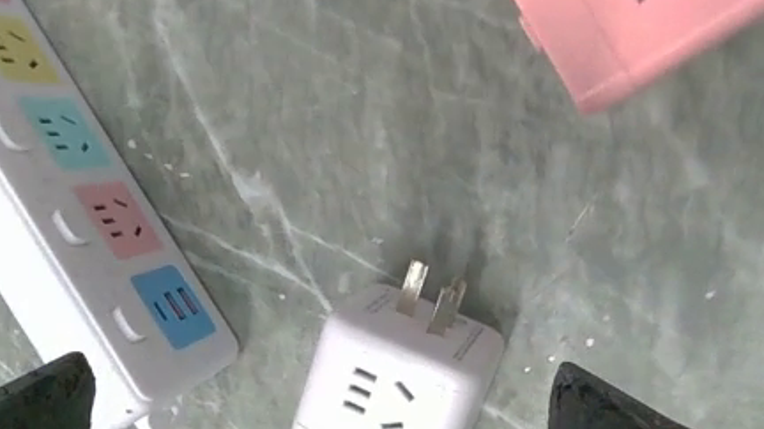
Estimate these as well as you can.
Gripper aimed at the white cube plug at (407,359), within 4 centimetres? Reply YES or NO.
NO

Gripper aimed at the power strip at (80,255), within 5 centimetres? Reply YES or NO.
NO

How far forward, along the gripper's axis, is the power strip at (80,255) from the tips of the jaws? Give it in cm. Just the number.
10.3

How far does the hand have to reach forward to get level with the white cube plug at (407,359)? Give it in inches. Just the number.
2.3

